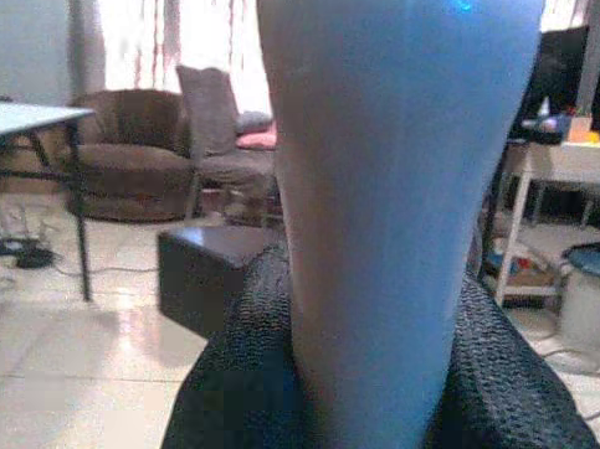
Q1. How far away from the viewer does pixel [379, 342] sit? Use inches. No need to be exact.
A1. 2

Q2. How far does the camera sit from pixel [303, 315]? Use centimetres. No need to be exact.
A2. 6

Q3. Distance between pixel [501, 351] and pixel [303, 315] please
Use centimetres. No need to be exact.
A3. 3

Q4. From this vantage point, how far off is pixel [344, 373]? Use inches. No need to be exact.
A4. 2

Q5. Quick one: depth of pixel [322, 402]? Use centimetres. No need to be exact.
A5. 6

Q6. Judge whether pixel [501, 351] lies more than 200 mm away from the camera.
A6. No

